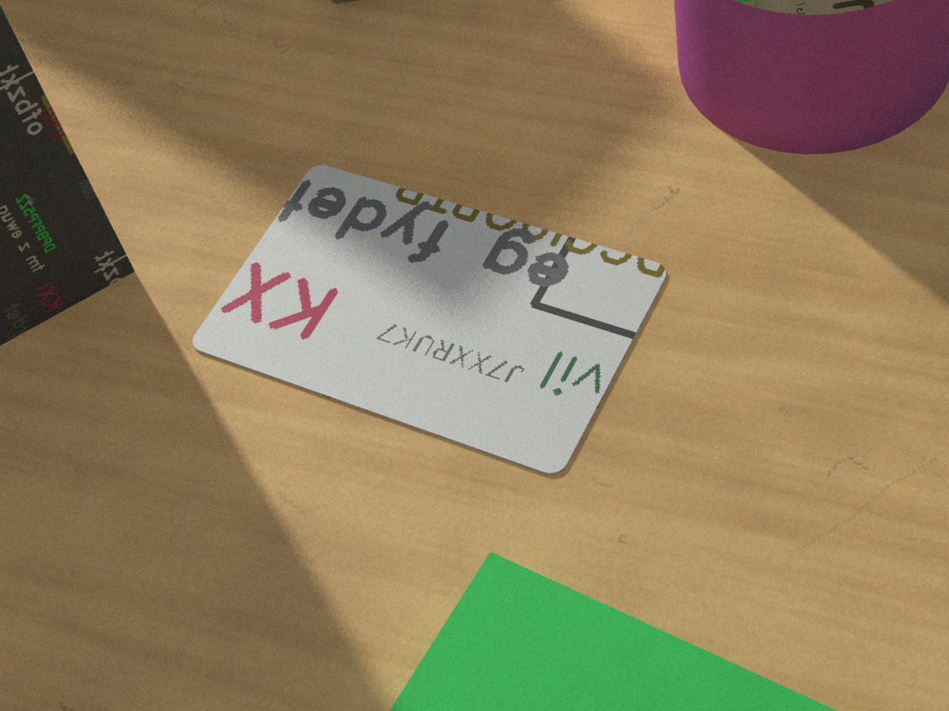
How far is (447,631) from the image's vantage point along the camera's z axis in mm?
293

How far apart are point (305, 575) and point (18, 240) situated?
0.303ft

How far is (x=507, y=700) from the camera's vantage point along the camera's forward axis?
0.930ft

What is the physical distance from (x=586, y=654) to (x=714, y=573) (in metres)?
0.03

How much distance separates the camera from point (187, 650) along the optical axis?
0.30m

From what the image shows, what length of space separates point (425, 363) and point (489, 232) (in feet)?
0.12

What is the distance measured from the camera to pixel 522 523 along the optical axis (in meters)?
0.31

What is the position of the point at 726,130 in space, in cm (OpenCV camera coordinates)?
(5.4, -4.9, 35.6)

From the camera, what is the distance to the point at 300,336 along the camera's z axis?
1.116 ft

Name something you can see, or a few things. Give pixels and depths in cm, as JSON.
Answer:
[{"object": "card", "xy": [435, 316], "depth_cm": 33.8}]

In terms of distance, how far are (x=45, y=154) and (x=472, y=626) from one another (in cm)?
12.5

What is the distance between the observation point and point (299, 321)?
34.3 centimetres

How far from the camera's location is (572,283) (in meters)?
0.34

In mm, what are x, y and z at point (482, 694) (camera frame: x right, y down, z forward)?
(1, 59, 285)

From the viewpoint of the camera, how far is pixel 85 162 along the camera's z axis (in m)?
0.38

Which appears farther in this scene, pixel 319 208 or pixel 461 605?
pixel 319 208

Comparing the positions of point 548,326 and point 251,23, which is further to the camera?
point 251,23

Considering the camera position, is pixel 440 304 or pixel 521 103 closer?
pixel 440 304
